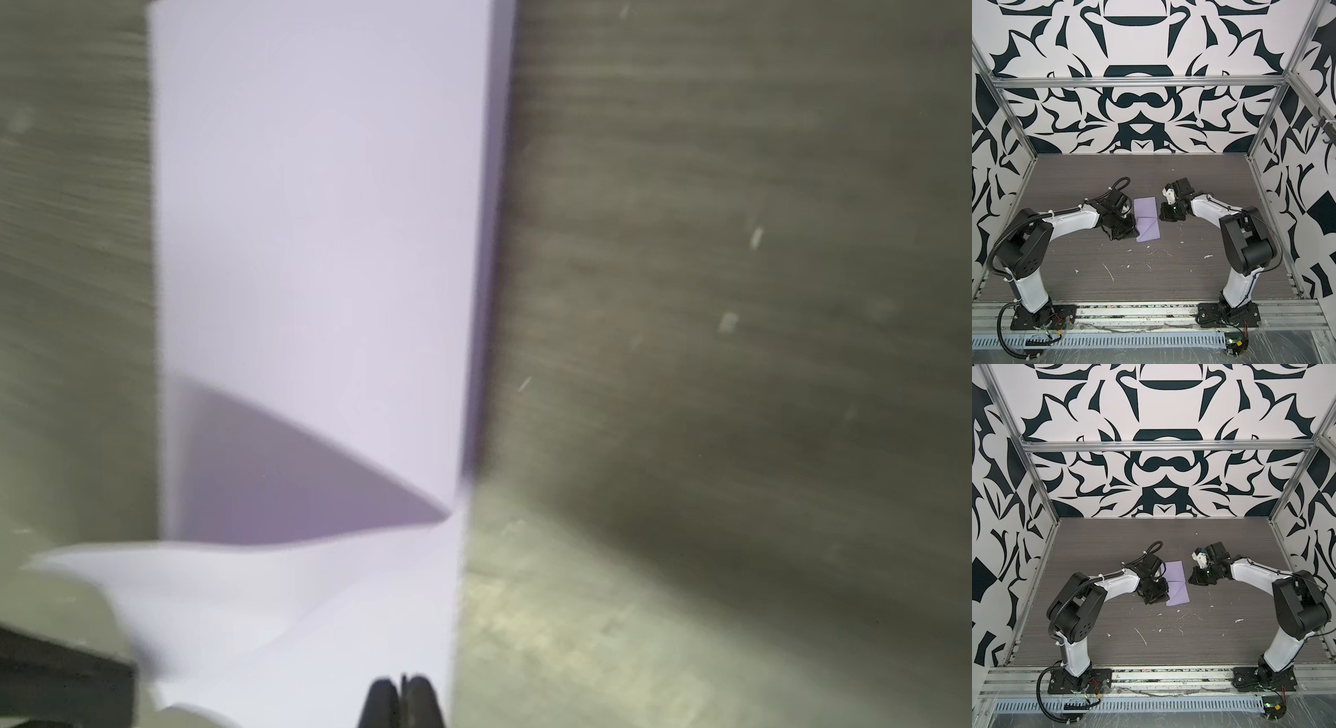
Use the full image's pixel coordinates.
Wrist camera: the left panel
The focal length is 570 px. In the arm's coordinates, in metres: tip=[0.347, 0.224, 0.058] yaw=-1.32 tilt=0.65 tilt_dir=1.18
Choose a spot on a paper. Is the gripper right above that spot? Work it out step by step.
Paper: at (324, 217)
Spot straight below the gripper: (499, 595)
Offset right in the image ≈ -0.047 m
Offset up in the image ≈ 0.083 m
Image right, in the arm's axes = (cos(yaw), sin(yaw)) = (cos(-1.32), sin(-1.32)) = (0.248, -0.969)
Image up, in the arm's axes = (-sin(yaw), cos(yaw)) = (0.969, 0.248)
Move = offset right · image right + offset up · image up = -0.047 · (0.248, -0.969) + 0.083 · (0.969, 0.248) = (0.069, 0.066) m
Target = tip + move = (0.347, 0.224) + (0.069, 0.066) = (0.416, 0.290) m
Distance to move = √(0.069² + 0.066²) = 0.095 m
Lined up (within 0.02 m)? 0.095 ≥ 0.02, so no
